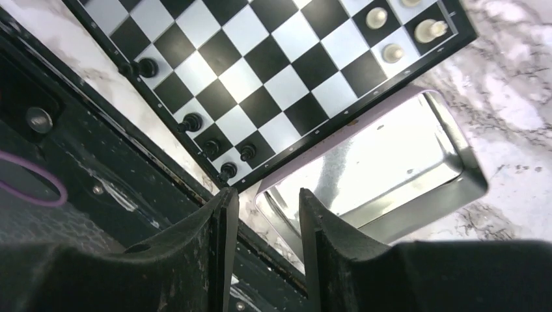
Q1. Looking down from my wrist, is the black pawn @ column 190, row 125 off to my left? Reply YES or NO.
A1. YES.

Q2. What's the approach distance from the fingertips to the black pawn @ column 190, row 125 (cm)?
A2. 12.4 cm.

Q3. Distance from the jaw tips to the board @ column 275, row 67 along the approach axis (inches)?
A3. 6.0 in.

